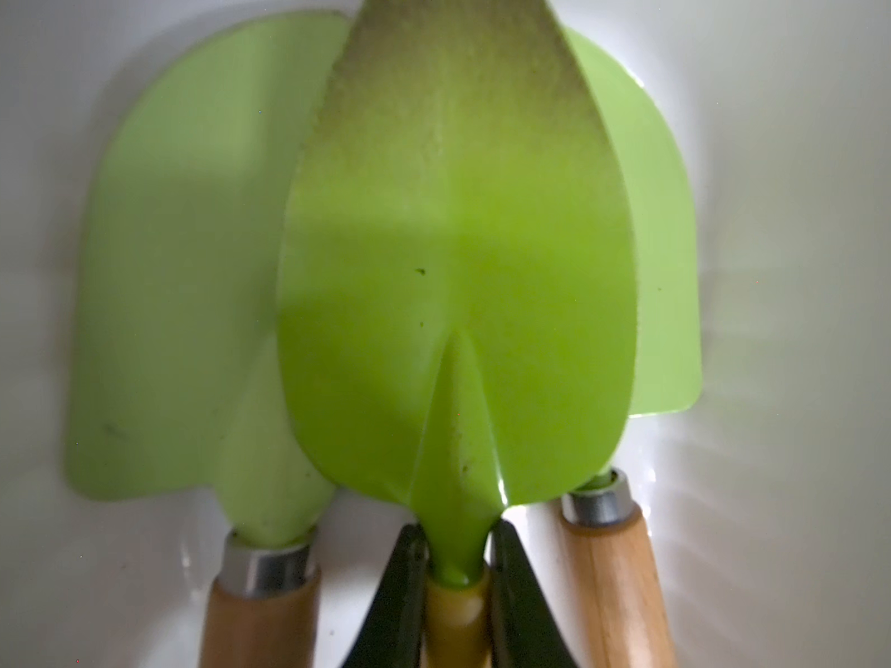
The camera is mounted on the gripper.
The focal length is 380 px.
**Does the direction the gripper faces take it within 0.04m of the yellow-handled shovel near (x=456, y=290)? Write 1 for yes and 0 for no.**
0

